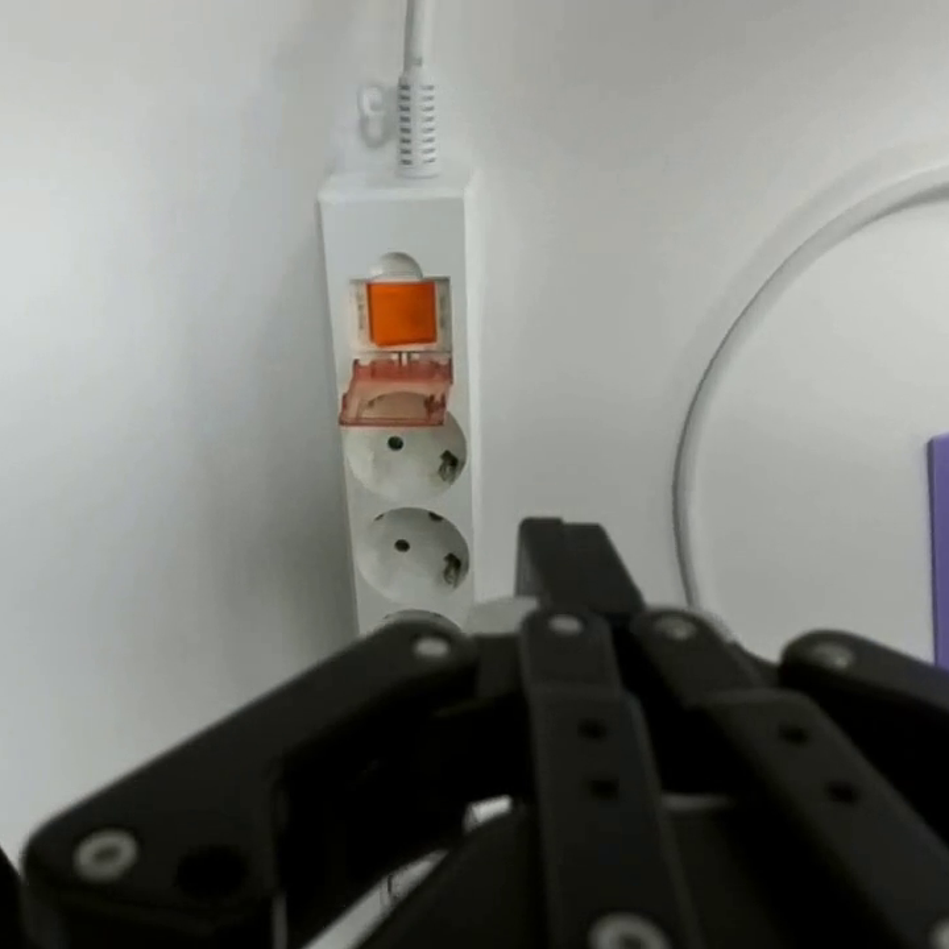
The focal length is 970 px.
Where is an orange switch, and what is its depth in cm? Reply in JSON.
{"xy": [402, 301], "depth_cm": 29.9}
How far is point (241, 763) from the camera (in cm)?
9.7
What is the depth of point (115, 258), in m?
0.35
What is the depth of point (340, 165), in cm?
32.1
